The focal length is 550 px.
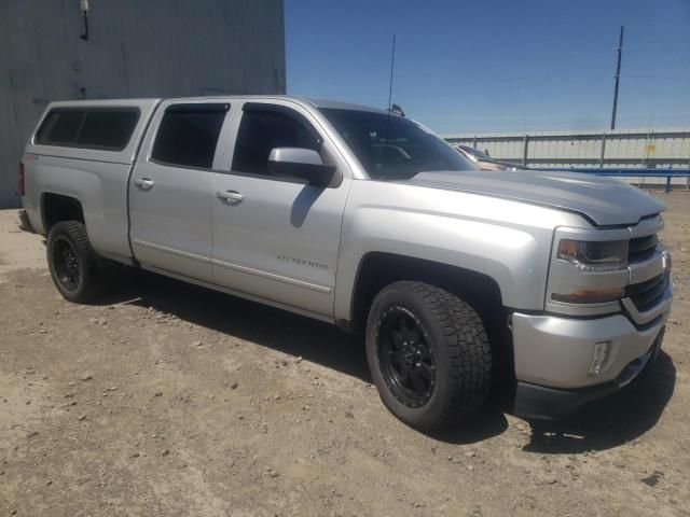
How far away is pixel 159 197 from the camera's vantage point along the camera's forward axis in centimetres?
430

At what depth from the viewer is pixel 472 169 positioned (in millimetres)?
4113

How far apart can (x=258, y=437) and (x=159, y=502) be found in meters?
0.66

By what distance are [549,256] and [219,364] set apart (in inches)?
96.1

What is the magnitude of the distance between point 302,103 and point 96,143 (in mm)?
2333

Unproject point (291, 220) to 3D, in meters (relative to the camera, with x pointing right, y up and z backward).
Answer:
(-0.34, 0.24, -3.49)

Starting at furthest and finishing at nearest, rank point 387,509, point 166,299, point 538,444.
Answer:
point 166,299
point 538,444
point 387,509

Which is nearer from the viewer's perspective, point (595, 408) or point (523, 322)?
point (523, 322)

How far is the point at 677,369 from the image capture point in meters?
3.84

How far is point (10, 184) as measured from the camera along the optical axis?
12156 millimetres

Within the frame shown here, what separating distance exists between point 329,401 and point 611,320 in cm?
170

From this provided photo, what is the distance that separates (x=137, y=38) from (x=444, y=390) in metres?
14.5

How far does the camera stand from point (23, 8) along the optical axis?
1193cm

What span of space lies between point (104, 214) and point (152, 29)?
469 inches

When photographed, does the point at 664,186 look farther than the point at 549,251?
Yes

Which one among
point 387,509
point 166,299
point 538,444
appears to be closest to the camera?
point 387,509

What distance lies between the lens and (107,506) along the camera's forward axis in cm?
243

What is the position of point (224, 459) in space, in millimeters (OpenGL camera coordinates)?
(-612, -1023, -2795)

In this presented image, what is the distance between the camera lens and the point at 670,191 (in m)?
18.5

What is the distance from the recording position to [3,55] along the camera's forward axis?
38.4 ft

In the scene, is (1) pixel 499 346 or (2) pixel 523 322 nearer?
(2) pixel 523 322

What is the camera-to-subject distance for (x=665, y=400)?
3441 mm

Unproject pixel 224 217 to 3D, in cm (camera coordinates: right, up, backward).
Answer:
(-85, 29, -388)
